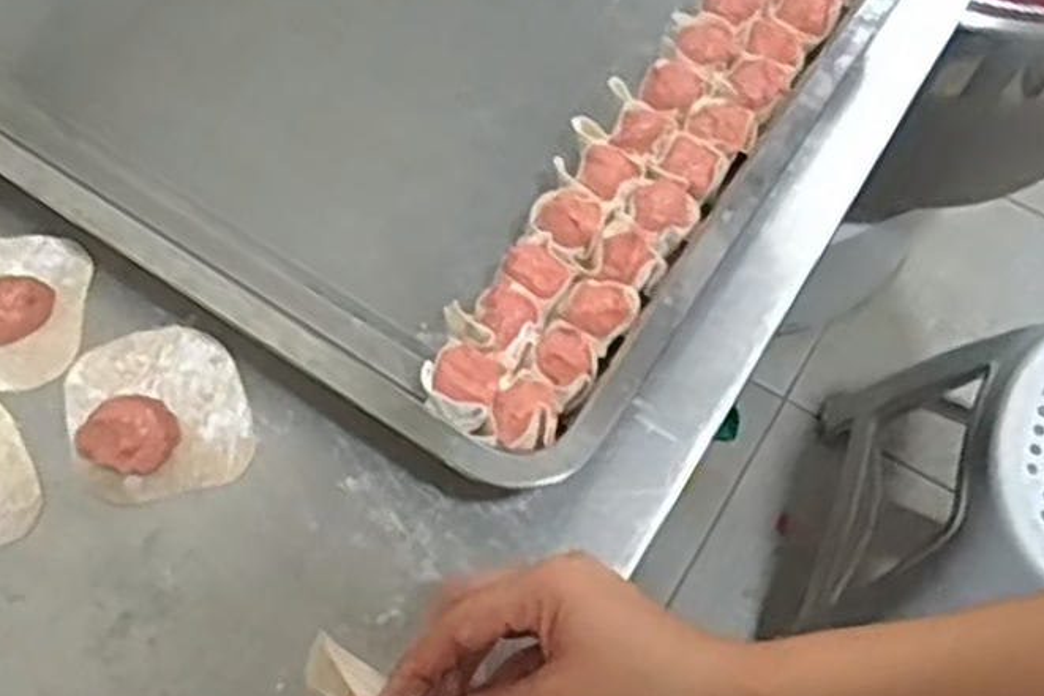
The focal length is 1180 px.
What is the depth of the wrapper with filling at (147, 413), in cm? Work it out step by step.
Edge pixels: (65, 413), (252, 413)
True span ≈ 8.3 cm
Span in pixels = 252 − 65 = 187 px
Distance from the camera = focal length × true span / span in pixels = 1180 × 8.3 / 187 = 52.4 cm
